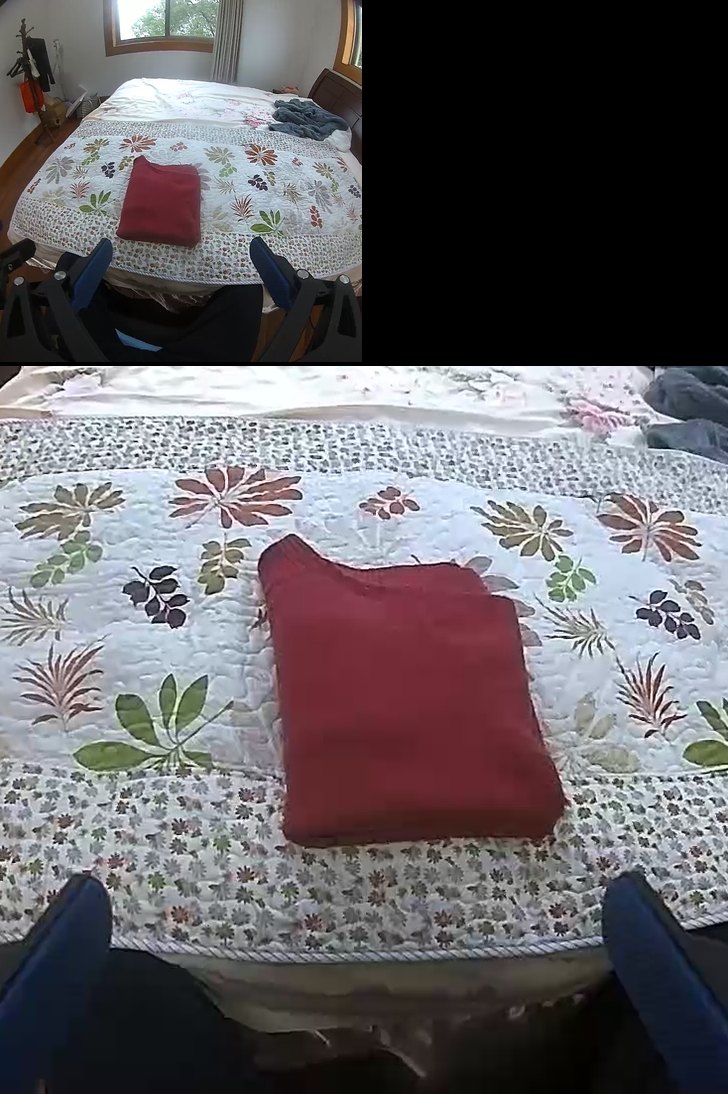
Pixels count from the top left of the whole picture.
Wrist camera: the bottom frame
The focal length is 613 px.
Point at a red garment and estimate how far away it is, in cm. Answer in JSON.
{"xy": [409, 698], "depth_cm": 50.9}
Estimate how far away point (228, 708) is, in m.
0.520
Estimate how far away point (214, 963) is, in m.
0.412
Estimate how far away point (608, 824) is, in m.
0.501
